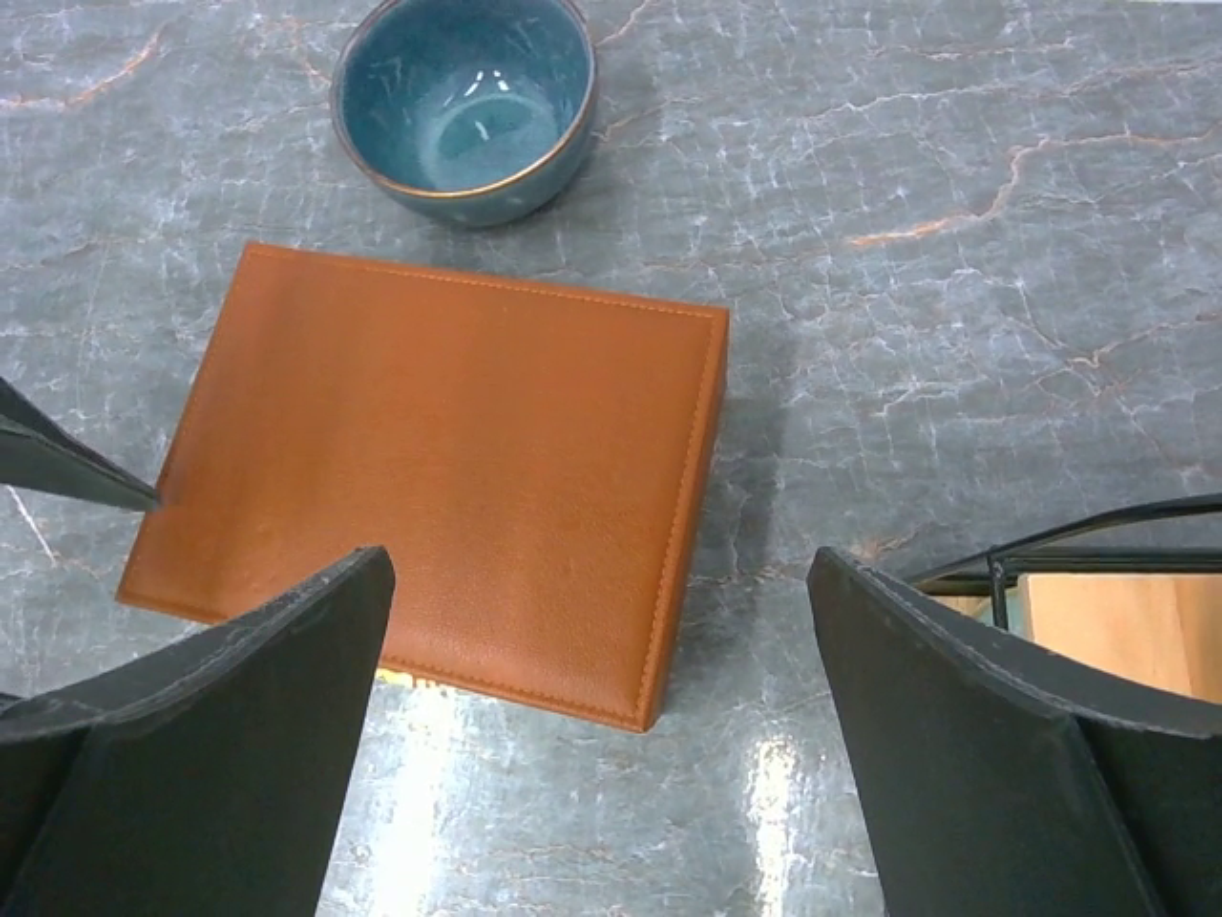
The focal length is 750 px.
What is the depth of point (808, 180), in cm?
41.4
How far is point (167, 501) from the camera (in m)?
0.319
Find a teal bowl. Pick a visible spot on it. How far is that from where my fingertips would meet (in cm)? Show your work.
Where the fingertips would meet: pixel (598, 564), depth ~ 14.9 cm
Teal bowl: pixel (461, 96), depth ~ 44.1 cm
Forward = object depth - fingertip depth = 44.1 - 14.9 = 29.2 cm
Right of the fingertips ~ -8.5 cm
Down from the fingertips ~ -23.7 cm
Total distance = sqrt(forward**2 + right**2 + down**2) = sqrt(29.2**2 + (-8.5)**2 + (-23.7)**2) = 38.6 cm
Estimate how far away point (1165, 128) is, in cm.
39.4
